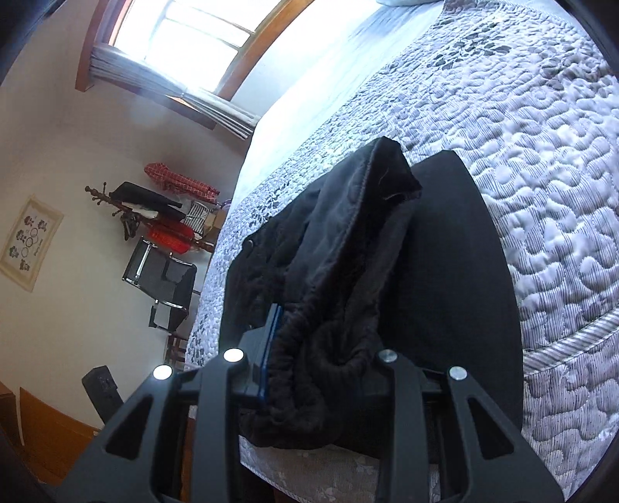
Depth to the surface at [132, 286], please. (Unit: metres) 1.79
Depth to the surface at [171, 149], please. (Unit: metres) 2.08
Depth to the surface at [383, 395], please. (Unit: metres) 0.06
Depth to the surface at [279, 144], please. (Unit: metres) 0.87
